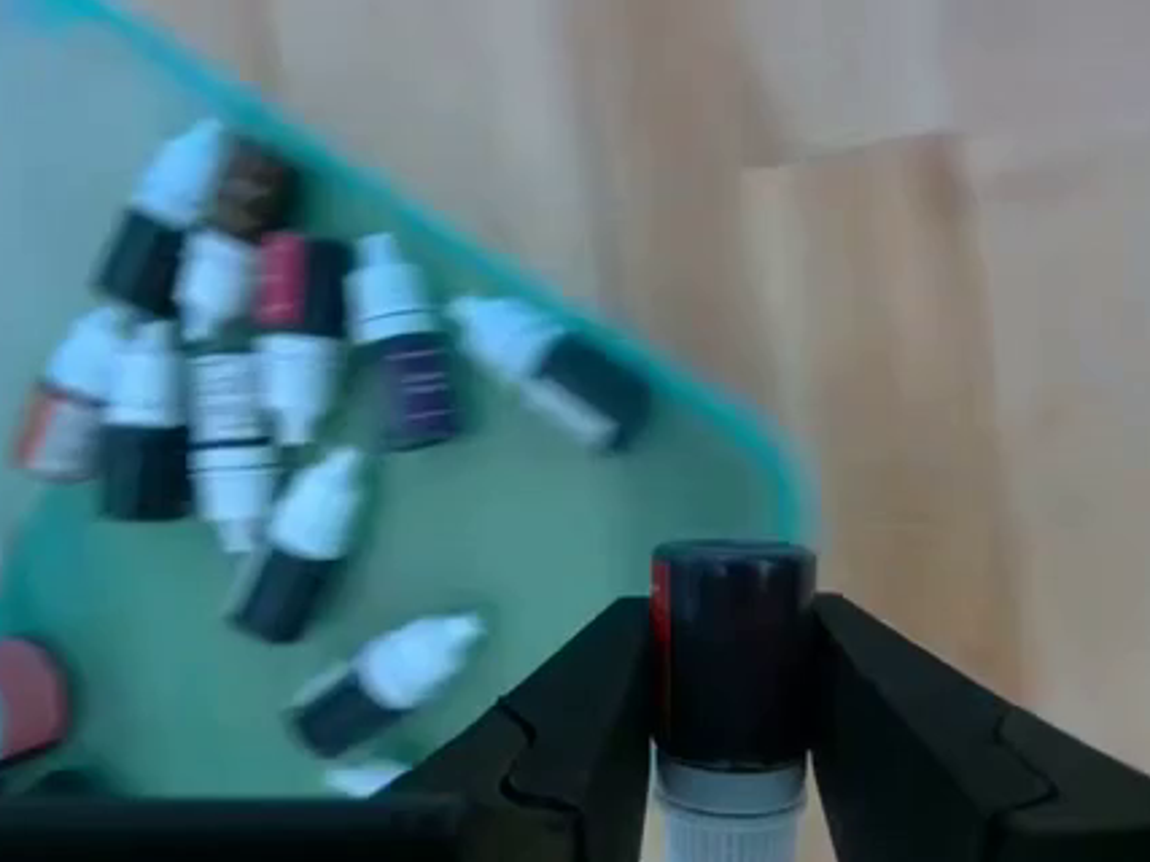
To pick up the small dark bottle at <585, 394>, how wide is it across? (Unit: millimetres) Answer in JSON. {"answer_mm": 17}
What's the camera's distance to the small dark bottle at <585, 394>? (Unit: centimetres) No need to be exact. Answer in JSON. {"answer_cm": 18}
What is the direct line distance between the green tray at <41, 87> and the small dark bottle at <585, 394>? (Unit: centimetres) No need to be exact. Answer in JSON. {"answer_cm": 18}
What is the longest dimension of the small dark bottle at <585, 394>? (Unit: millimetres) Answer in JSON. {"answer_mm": 51}
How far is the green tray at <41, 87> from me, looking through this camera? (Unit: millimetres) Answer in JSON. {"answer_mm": 229}
